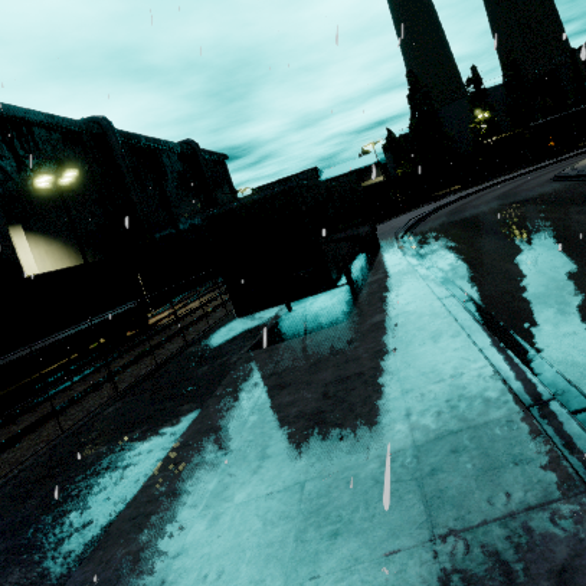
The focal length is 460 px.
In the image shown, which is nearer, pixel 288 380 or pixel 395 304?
pixel 288 380

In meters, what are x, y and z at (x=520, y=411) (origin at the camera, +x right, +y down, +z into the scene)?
(2.45, 1.25, 4.86)

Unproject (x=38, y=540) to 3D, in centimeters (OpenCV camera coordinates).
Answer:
(-339, 330, 744)

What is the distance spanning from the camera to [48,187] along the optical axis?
33.4 m

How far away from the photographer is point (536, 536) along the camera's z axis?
3358 mm

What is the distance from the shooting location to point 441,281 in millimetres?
12726

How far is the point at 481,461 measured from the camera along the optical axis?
172 inches

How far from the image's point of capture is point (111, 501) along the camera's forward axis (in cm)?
803

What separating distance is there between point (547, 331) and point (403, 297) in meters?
4.87

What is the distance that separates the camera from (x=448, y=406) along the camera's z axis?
18.3ft

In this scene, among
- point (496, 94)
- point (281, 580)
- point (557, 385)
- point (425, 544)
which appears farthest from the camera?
point (496, 94)

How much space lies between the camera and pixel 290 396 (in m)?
8.05

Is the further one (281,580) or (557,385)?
(557,385)

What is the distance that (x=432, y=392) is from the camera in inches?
240

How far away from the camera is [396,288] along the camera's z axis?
514 inches

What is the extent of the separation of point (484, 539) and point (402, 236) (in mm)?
24661

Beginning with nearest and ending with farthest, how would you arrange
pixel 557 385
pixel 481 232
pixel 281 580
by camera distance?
pixel 281 580 → pixel 557 385 → pixel 481 232

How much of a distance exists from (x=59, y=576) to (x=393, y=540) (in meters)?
4.64

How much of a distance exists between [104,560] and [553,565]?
177 inches

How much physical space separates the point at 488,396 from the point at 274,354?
627 centimetres

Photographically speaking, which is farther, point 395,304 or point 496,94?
point 496,94

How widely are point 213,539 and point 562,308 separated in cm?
641

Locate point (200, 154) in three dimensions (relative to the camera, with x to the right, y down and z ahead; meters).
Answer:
(-10.65, -16.57, 54.86)
